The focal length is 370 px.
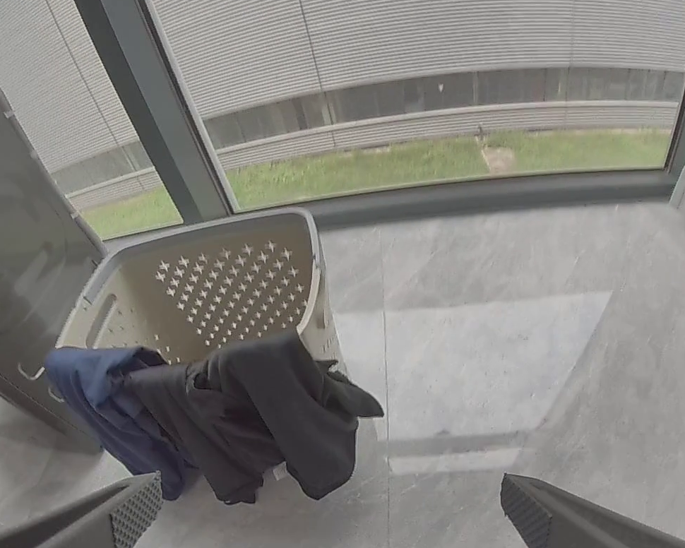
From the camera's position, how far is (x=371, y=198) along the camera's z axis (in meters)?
1.07

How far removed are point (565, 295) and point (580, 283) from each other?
2.33 inches

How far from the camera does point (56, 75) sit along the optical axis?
786 mm

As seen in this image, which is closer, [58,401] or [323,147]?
[58,401]

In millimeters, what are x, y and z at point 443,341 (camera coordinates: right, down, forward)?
(209, 137, 735)

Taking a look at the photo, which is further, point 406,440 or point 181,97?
point 181,97

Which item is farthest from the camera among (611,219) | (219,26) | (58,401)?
(611,219)

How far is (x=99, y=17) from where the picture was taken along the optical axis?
1.959 ft

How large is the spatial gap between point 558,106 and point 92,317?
1181 mm

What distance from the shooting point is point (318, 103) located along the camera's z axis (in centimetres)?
91.6

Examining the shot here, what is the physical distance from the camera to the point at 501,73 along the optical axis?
2.758ft

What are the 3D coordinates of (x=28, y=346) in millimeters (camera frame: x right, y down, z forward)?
(-567, 125, 521)

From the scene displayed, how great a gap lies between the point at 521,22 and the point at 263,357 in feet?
3.10

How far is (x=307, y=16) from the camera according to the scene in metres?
0.76

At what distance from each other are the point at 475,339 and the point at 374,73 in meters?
0.67

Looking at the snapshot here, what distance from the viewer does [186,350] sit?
28.12 inches

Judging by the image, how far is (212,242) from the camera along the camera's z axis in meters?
0.57

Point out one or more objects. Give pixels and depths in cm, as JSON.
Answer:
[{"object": "black garment", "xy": [264, 417], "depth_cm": 37.8}]
